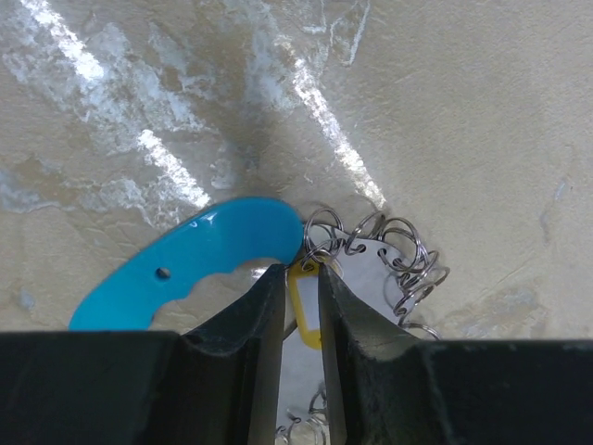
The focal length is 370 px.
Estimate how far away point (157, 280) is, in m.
0.15
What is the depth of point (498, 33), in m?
0.14
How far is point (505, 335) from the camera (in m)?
0.19
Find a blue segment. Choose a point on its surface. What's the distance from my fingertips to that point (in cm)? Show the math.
Where the fingertips would meet: pixel (300, 272), depth ≈ 14.9 cm
Blue segment: pixel (239, 231), depth ≈ 14.8 cm
Forward = object depth - fingertip depth = 14.8 - 14.9 = -0.1 cm
Right of the fingertips ≈ -2.5 cm
Down from the fingertips ≈ -1.7 cm
Distance = √(forward² + right² + down²) = √((-0.1)² + (-2.5)² + (-1.7)²) = 3.0 cm
